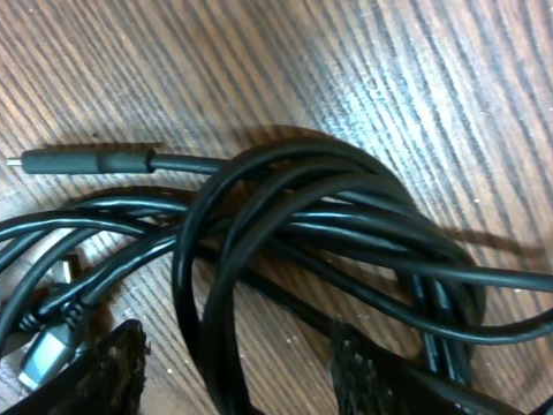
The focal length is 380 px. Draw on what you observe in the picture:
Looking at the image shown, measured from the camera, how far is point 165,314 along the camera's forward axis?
0.379ft

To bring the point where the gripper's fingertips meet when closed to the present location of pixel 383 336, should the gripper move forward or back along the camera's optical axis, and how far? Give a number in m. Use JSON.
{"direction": "forward", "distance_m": 0.025}

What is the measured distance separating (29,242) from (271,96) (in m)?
0.081

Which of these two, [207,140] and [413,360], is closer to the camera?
[207,140]

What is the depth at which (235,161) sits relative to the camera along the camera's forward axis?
0.299ft

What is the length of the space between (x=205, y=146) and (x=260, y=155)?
19 millimetres

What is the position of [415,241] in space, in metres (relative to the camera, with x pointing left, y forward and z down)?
(-0.034, 0.096, 0.008)

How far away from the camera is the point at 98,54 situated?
9.5cm

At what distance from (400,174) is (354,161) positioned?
0.016 m

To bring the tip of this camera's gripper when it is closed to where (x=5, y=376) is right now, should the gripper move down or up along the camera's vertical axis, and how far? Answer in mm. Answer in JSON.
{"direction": "down", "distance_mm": 25}

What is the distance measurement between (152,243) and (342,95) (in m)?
0.063

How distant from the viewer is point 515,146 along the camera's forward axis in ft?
0.342

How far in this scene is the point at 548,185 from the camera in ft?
0.352

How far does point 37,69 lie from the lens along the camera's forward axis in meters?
0.095

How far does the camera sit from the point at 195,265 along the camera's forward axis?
0.110 meters

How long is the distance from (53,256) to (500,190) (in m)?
0.127

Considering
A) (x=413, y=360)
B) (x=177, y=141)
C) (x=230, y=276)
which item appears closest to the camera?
(x=230, y=276)

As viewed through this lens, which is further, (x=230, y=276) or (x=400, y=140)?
(x=400, y=140)

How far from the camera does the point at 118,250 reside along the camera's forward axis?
0.358ft

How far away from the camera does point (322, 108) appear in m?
0.100

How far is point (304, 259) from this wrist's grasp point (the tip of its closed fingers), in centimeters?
2.7

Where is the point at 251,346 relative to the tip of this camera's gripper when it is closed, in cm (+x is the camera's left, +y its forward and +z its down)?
(-0.2, 2.5, 1.1)

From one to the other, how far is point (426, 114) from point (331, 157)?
0.029 metres

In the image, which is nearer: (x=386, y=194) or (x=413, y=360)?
(x=386, y=194)

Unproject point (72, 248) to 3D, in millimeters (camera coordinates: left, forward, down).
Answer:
(60, 105, 12)

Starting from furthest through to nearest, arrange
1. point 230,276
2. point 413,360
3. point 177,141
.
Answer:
point 413,360
point 177,141
point 230,276

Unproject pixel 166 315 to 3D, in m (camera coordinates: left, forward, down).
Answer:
(0.035, 0.116, 0.034)
